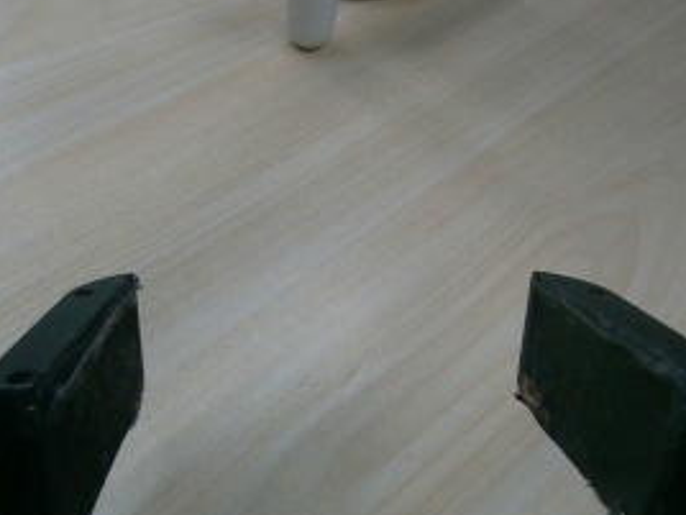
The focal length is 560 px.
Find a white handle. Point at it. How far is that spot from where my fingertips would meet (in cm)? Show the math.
Where the fingertips would meet: at (336, 303), depth ≈ 11.4 cm
White handle: at (305, 8), depth ≈ 19.4 cm
Ahead = object depth - fingertip depth = 19.4 - 11.4 = 8.0 cm
Right of the fingertips ≈ -0.4 cm
Down from the fingertips ≈ -9.8 cm
Total distance = sqrt(ahead^2 + right^2 + down^2) = sqrt(8.0^2 + (-0.4)^2 + (-9.8)^2) = 12.7 cm
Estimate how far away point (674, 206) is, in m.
0.178
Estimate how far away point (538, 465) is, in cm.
13.0
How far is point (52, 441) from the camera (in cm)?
6.4
